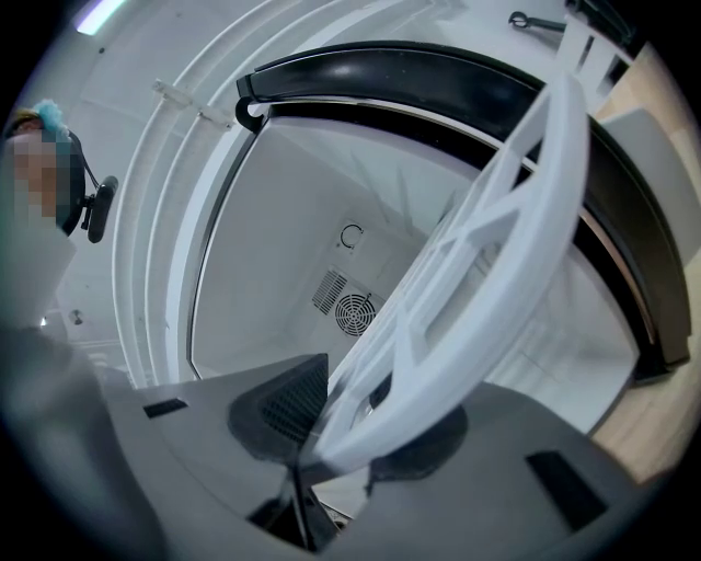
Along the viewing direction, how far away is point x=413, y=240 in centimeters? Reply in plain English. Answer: The depth of point x=413, y=240 is 26 cm.
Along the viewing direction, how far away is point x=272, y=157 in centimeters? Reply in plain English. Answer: The depth of point x=272, y=157 is 15 cm.
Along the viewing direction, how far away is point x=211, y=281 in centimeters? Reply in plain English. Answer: The depth of point x=211, y=281 is 17 cm.
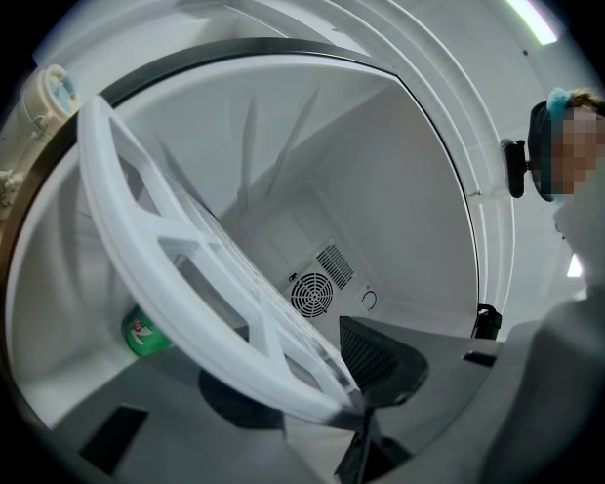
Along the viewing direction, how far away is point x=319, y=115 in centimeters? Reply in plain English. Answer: The depth of point x=319, y=115 is 9 cm.
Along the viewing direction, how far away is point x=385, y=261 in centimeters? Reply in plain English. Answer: The depth of point x=385, y=261 is 24 cm.
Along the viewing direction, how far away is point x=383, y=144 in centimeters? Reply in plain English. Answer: The depth of point x=383, y=144 is 13 cm.
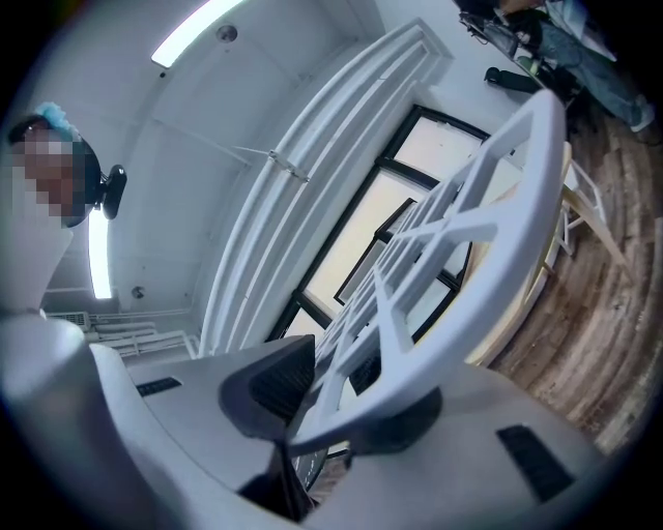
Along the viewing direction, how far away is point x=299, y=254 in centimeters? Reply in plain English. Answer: The depth of point x=299, y=254 is 139 cm.
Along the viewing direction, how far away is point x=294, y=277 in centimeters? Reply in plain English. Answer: The depth of point x=294, y=277 is 155 cm.
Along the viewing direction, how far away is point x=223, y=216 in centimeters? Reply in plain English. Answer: The depth of point x=223, y=216 is 178 cm.
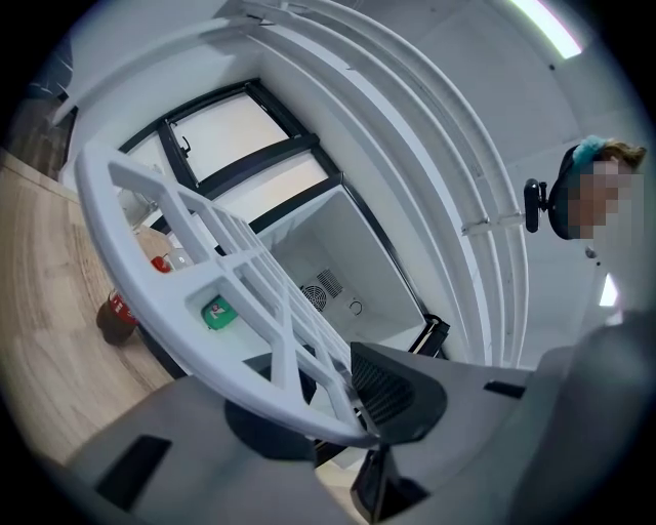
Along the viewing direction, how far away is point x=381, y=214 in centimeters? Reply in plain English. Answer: The depth of point x=381, y=214 is 99 cm.
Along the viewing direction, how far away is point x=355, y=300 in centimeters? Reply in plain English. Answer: The depth of point x=355, y=300 is 49 cm.
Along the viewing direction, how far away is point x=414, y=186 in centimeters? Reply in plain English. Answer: The depth of point x=414, y=186 is 87 cm.
